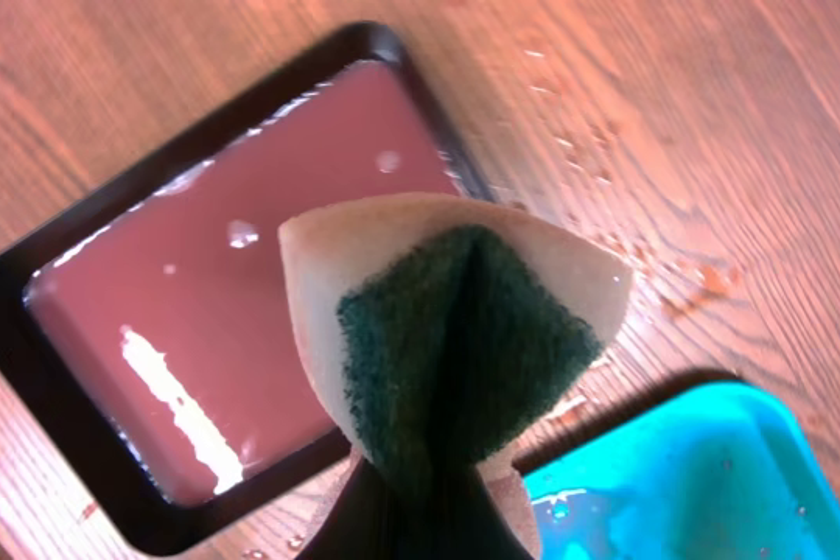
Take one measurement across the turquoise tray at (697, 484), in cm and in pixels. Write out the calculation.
Physical size ≈ 16.7 cm
Opposite edges: (535, 471), (820, 471)
Size in pixels = 820 - 535 = 285 px
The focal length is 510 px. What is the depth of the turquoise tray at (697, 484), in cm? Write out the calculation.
Distance = focal length · physical size / size in pixels = 510 · 16.7 / 285 = 29.9 cm
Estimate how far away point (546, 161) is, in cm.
29.0
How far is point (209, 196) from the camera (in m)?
0.29
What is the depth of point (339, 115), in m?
0.28
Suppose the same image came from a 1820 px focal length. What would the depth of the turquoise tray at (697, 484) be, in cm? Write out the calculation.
Distance = focal length · physical size / size in pixels = 1820 · 16.7 / 285 = 106.6 cm
